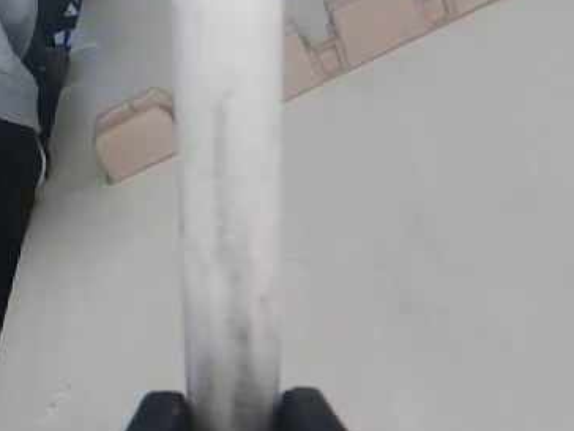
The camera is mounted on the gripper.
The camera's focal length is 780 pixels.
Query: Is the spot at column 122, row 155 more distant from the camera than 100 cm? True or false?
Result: False.
